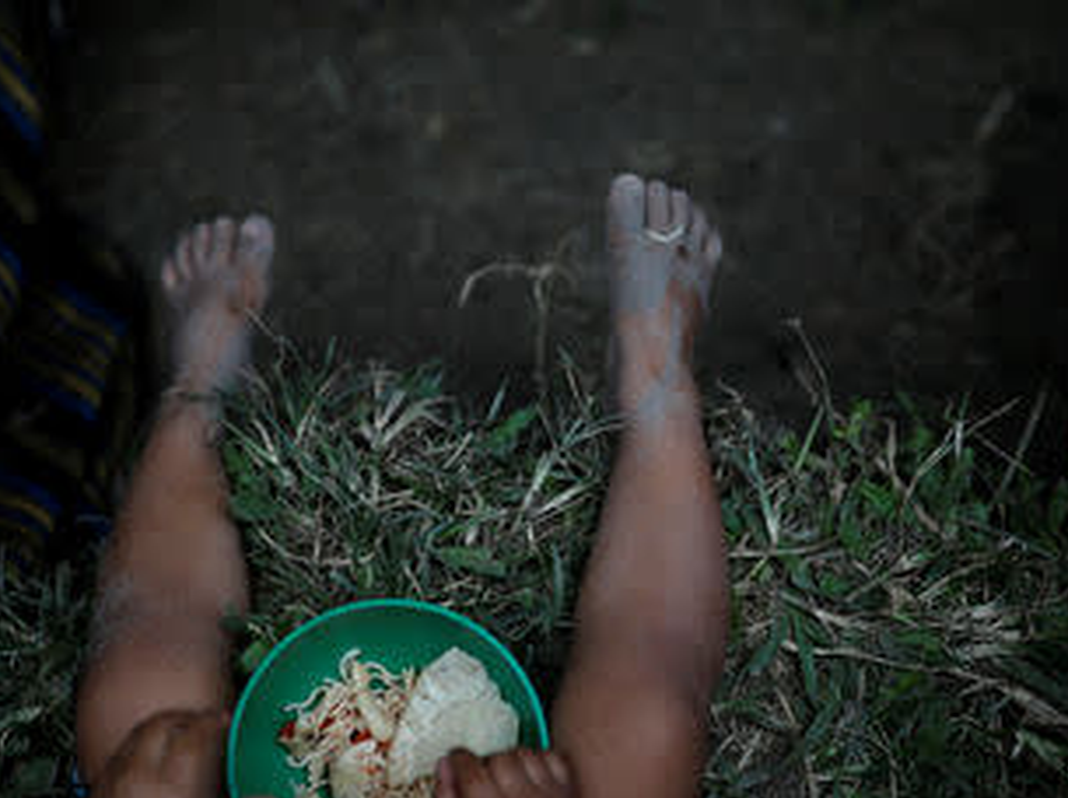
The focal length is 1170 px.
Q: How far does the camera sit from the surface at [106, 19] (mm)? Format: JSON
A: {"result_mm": 899}
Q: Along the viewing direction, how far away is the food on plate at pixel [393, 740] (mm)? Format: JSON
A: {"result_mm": 610}
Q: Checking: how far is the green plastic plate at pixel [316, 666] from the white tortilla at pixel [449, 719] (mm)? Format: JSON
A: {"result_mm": 94}
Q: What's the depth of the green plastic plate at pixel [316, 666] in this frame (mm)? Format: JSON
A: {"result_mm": 647}
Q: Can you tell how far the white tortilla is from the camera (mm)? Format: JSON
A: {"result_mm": 595}
